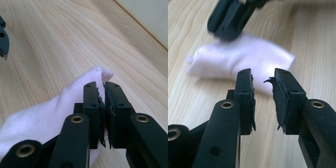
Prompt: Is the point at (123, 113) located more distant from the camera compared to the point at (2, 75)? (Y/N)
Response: N

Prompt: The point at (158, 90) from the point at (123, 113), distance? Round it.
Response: about 12 cm

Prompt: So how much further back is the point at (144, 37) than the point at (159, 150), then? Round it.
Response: about 17 cm

